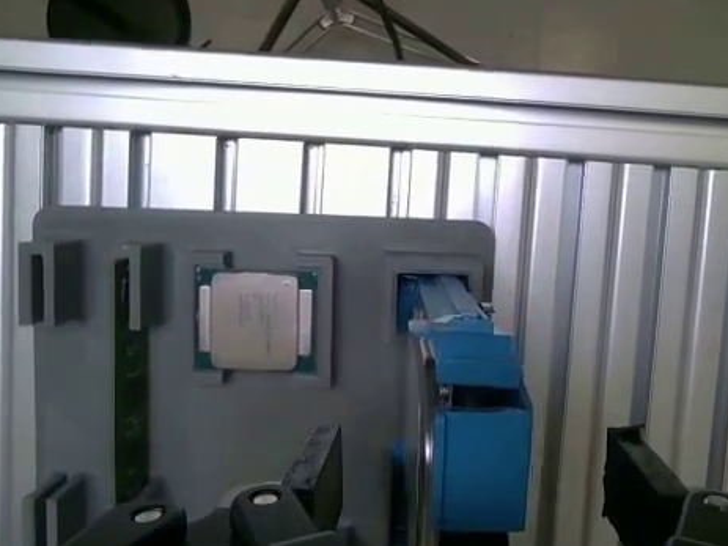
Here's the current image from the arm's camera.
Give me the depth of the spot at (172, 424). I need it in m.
approx. 0.289 metres
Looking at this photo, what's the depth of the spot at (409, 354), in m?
approx. 0.278 metres
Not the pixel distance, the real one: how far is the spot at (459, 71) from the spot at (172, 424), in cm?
approx. 20.4 centimetres
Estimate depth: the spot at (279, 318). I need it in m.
approx. 0.270 metres
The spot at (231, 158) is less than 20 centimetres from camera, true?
no
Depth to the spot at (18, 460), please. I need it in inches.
approx. 11.8 inches
